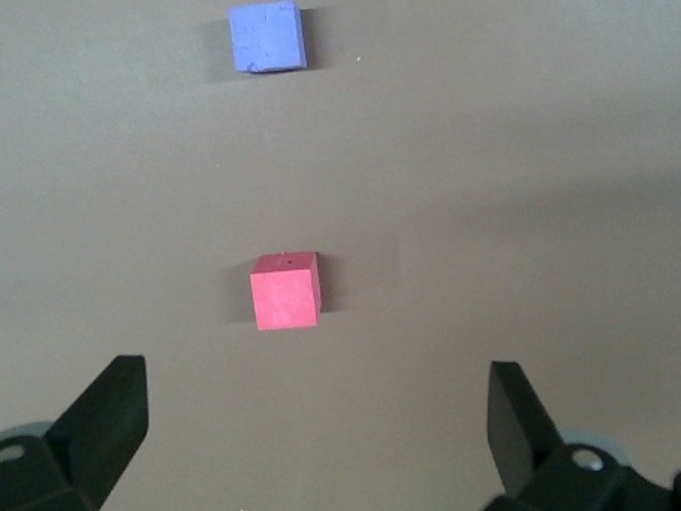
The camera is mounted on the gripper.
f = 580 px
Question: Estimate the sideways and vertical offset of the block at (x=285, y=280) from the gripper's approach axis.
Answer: 5.8 centimeters to the left / 7.6 centimeters down

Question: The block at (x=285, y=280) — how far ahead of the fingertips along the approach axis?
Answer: 39.5 centimeters

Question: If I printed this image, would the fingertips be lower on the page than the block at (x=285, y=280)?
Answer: yes

